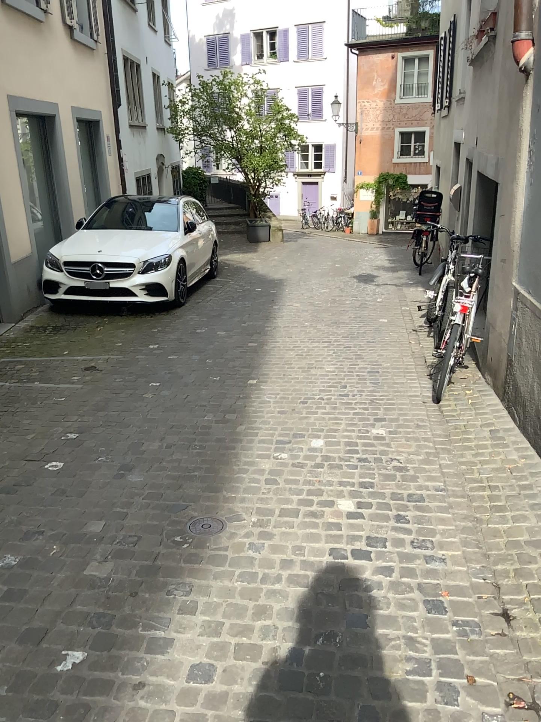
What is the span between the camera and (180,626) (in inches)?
84.6

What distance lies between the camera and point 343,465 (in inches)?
132

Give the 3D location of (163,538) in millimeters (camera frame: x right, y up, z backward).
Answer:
(-474, -831, -2686)

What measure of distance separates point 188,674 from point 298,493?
1.24 metres

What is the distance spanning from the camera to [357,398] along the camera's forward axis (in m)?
4.35

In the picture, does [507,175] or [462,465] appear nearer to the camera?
[462,465]

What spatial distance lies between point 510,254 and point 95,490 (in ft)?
9.83

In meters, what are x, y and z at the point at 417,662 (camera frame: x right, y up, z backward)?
(0.48, -1.01, -1.96)

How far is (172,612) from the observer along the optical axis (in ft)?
7.29

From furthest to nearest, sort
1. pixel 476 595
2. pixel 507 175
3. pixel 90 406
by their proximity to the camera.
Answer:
pixel 90 406
pixel 507 175
pixel 476 595

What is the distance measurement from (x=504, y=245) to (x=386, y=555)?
8.36 feet

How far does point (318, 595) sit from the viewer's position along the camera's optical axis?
2.30 m

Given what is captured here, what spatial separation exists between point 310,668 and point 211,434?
6.50 ft

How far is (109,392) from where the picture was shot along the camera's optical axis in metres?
4.59

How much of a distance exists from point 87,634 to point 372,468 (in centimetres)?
174

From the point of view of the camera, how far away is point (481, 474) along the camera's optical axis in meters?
3.19

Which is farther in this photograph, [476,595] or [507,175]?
[507,175]

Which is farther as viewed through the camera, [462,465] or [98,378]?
[98,378]

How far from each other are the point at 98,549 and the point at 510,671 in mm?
1667

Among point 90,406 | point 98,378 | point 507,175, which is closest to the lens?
point 507,175

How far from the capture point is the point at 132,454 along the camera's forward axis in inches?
139

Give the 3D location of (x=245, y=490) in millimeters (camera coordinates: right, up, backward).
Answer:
(-125, -712, -3102)

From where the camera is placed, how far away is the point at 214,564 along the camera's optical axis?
8.20 ft
